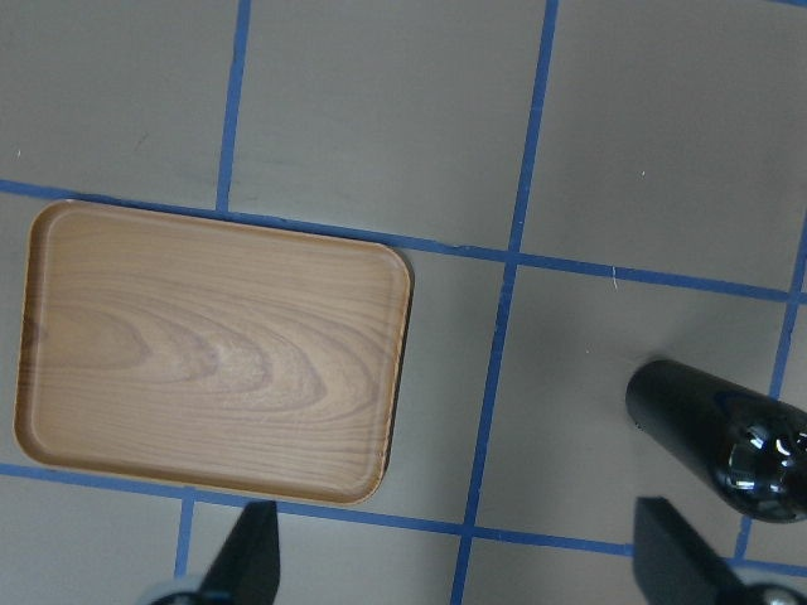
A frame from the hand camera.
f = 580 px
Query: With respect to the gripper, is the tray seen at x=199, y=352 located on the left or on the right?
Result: left
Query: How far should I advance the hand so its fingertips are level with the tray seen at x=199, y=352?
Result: 32.9 centimeters
